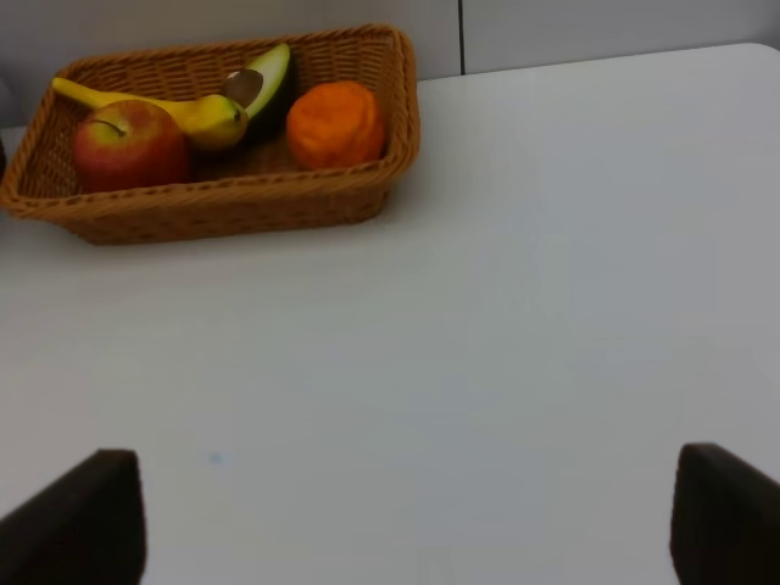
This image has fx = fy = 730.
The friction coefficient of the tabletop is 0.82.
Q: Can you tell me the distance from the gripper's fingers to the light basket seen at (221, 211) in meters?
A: 0.417 metres
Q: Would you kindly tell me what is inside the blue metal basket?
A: The basket is brown and wicker, not blue metal.
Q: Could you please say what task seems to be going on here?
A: Possibly picking or placing items with a gripper.
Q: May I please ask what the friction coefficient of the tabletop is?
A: It is 0.82.
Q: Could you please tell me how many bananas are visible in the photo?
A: There is one banana.
